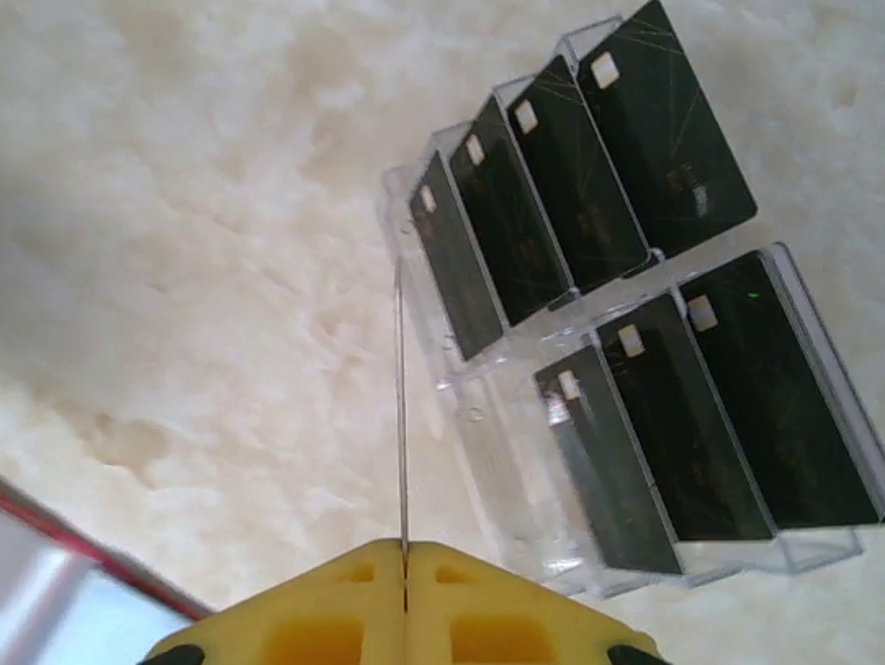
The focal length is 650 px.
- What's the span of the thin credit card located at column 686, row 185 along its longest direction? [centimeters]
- Roughly 8.1 cm.
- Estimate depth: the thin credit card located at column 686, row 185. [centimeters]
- Depth: 21.6 cm.
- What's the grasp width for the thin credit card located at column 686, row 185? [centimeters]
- It measures about 3.7 cm.
